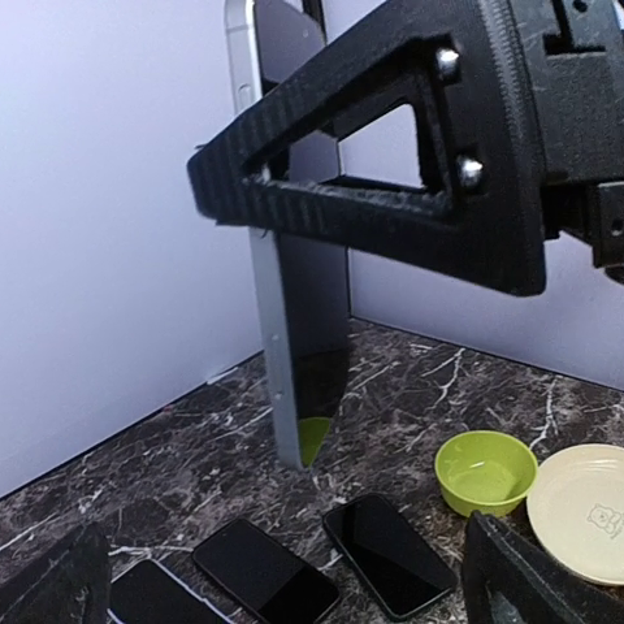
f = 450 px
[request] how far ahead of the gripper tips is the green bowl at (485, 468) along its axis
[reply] Roughly 0.28m.
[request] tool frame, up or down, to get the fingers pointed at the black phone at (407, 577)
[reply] It's down.
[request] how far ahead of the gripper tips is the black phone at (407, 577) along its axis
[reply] Roughly 0.16m.
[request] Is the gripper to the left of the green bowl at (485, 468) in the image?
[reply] yes
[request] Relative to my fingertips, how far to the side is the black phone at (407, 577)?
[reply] Probably 0.12m right.
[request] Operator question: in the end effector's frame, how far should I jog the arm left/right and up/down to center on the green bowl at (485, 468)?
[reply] Move 0.23m right and 0.26m down.
